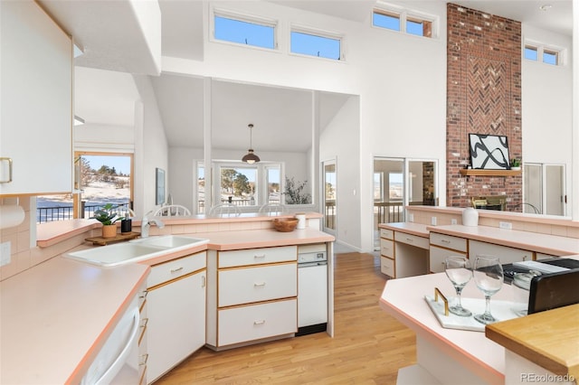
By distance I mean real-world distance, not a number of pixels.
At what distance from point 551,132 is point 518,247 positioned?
7003 millimetres

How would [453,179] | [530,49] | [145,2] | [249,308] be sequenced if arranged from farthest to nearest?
[530,49] > [453,179] > [249,308] > [145,2]

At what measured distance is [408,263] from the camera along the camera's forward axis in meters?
3.70

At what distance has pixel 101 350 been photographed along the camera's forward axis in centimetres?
87

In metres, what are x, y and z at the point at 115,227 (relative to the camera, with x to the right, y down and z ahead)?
(-1.34, 0.27, 2.11)

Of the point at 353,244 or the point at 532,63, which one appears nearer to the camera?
the point at 353,244

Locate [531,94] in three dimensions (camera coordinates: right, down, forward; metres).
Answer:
(5.86, -2.38, 6.65)

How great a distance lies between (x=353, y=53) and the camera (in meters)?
5.30

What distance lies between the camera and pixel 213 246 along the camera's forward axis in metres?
2.04

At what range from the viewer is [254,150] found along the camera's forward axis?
25.6ft

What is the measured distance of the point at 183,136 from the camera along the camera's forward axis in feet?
21.2

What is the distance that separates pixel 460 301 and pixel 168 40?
3948mm

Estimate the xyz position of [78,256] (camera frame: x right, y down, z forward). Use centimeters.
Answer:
(-132, 40, 172)

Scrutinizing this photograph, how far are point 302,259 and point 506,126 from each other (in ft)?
21.9

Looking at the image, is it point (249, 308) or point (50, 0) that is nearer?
point (50, 0)

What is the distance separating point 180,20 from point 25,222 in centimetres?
235

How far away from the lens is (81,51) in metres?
1.47

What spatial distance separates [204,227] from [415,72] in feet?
17.6

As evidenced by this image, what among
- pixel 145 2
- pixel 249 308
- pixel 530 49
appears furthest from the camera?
pixel 530 49

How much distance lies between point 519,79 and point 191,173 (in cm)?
822

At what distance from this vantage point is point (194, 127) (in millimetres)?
6129

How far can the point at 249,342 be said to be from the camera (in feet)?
7.16
